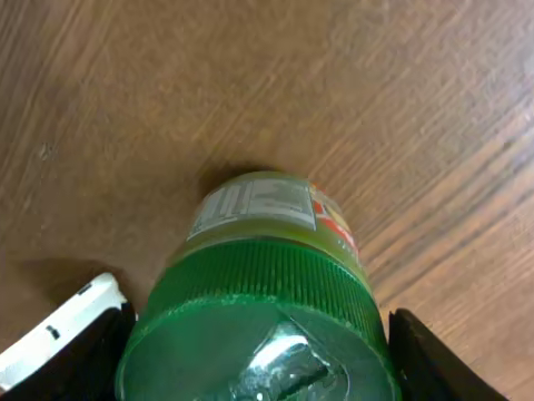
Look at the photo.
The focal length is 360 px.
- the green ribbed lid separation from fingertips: 0.026 metres.
